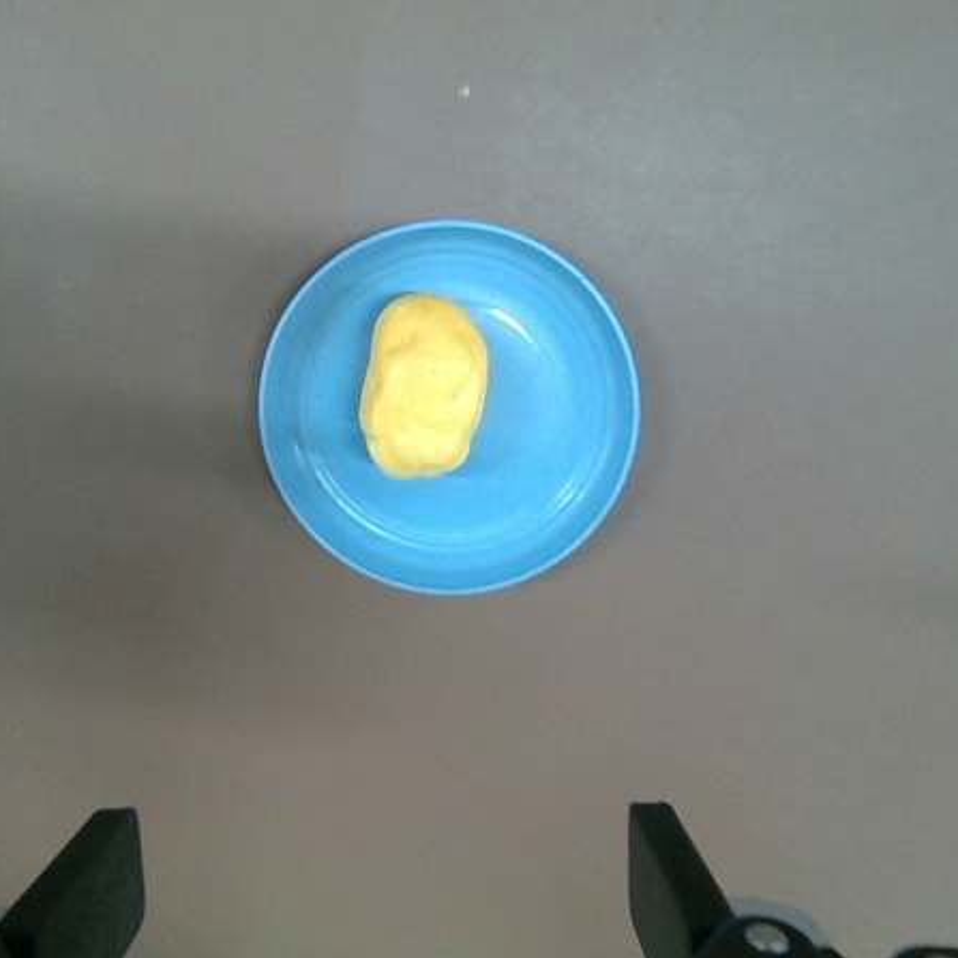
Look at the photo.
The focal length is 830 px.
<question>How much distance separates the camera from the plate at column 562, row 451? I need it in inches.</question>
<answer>17.9</answer>
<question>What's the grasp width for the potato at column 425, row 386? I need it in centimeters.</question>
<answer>6.1</answer>
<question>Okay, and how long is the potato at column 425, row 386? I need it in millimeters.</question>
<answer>91</answer>
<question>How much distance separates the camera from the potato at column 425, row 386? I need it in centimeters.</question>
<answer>40.6</answer>
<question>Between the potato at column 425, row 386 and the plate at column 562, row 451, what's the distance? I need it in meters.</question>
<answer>0.092</answer>
